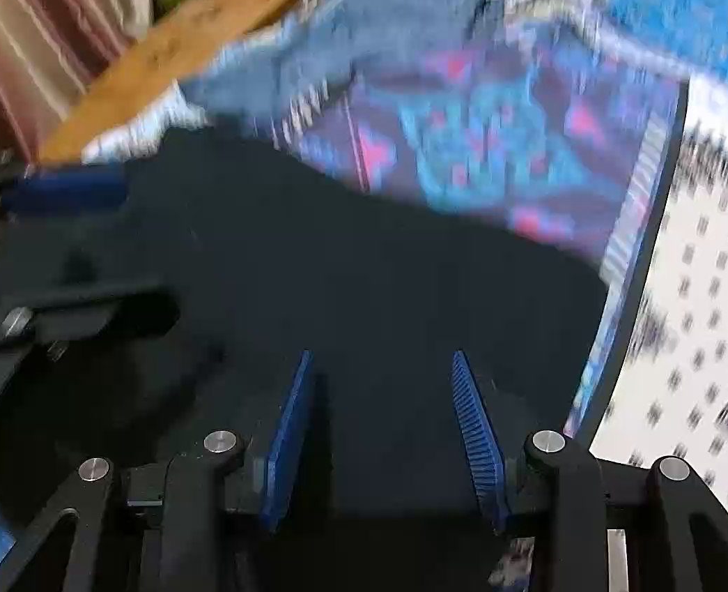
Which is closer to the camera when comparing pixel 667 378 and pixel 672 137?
pixel 667 378

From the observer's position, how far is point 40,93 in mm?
1067

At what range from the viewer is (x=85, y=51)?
3.776ft

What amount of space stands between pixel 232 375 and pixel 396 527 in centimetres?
7.6

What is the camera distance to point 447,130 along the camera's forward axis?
0.749ft

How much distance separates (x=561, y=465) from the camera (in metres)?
0.067

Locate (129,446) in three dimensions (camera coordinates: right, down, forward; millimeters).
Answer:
(-87, 57, 136)

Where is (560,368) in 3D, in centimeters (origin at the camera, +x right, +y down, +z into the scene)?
(6.5, 2.5, 13.2)

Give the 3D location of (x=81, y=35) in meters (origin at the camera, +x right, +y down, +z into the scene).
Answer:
(-1.060, -0.916, 1.108)

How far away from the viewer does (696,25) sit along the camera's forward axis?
9.81 inches

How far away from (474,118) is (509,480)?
215 mm

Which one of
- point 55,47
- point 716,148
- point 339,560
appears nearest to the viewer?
point 339,560

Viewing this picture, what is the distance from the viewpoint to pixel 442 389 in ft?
0.441

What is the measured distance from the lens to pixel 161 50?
2.061ft

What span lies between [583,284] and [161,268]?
0.562ft

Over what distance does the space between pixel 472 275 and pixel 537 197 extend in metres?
0.079

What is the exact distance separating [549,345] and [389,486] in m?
0.070

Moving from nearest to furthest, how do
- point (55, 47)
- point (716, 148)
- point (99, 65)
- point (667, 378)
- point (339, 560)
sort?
point (339, 560)
point (667, 378)
point (716, 148)
point (55, 47)
point (99, 65)

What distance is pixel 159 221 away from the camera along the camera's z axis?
0.621 feet

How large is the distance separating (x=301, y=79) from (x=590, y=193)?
29.2 centimetres

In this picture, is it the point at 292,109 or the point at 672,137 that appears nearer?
the point at 672,137

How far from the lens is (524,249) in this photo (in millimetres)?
150
